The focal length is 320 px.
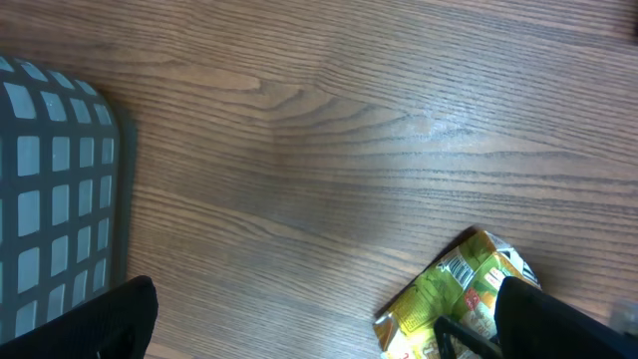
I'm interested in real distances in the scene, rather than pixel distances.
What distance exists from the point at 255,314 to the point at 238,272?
45mm

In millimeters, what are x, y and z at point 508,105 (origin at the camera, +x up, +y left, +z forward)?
(64, -159, 271)

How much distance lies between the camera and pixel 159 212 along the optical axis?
0.316 m

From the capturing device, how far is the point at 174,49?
0.296 m

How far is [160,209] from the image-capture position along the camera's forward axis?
31.5 cm

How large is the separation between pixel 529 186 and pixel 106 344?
308 mm

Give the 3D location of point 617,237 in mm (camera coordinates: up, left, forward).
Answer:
(-49, -255, 274)

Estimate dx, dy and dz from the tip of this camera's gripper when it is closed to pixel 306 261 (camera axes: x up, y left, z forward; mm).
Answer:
(-43, 12, 210)

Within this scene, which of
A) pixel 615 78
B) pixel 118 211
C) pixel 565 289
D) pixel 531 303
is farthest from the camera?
pixel 118 211

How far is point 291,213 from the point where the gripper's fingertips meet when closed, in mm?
208

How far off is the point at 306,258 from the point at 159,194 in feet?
0.509

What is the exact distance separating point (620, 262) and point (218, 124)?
1.228 ft

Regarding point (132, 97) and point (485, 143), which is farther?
point (132, 97)

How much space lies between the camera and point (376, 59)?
278 mm

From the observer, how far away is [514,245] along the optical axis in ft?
0.931

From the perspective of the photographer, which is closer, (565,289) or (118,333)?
(118,333)

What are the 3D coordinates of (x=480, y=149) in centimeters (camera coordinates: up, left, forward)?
(2.7, -13.9, 27.8)

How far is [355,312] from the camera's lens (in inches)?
12.06

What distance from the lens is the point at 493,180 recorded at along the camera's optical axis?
279 mm

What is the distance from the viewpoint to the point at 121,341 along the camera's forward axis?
82mm

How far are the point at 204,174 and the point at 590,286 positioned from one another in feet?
1.186

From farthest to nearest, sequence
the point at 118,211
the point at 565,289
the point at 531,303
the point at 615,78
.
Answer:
the point at 118,211 → the point at 565,289 → the point at 615,78 → the point at 531,303

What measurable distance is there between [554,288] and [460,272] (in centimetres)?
10.2

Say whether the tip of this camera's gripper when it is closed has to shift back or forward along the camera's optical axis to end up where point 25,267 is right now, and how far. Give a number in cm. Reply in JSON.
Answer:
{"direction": "forward", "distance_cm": 10.1}

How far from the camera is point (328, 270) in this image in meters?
0.304

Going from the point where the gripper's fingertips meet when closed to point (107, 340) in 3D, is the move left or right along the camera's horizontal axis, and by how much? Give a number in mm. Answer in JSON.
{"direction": "left", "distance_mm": 49}

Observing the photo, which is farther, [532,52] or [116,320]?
[532,52]
